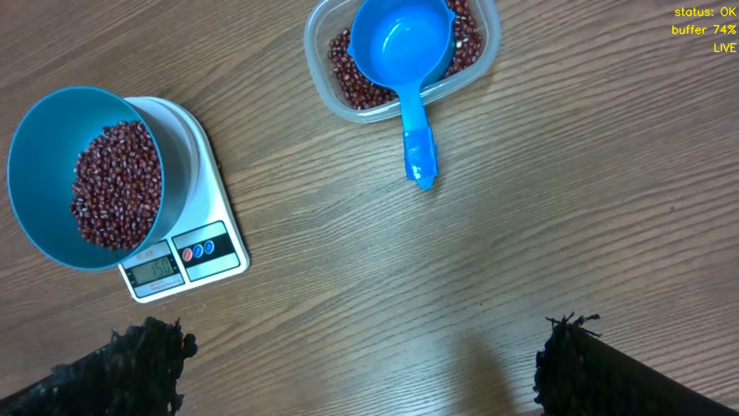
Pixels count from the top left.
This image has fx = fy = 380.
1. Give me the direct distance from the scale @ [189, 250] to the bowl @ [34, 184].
158mm.
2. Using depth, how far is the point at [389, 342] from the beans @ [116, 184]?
333mm.
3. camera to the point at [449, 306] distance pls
390mm.
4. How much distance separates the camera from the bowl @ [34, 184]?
367mm.
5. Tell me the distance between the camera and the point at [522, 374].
381mm.
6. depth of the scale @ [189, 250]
416mm.
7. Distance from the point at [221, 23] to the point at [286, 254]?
269mm.
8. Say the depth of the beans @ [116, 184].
388mm.
